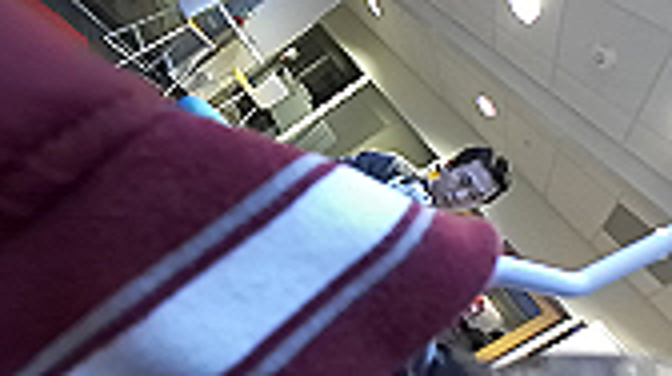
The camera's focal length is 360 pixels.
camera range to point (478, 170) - 1.07 metres.
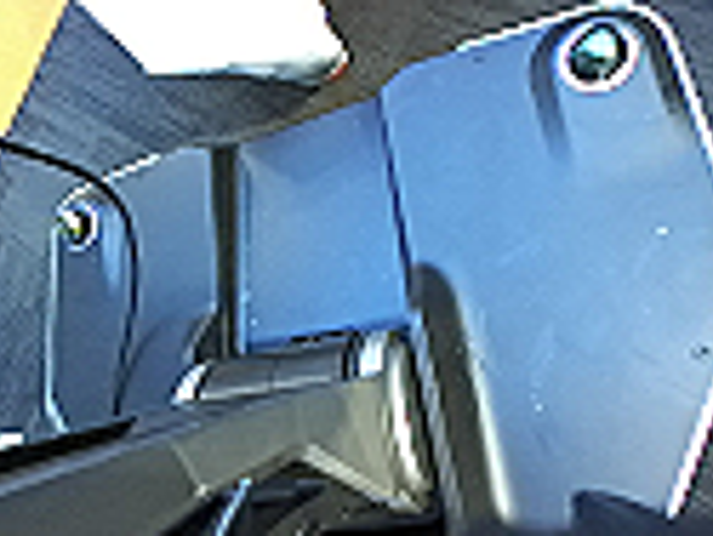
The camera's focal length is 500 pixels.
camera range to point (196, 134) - 0.84 metres.
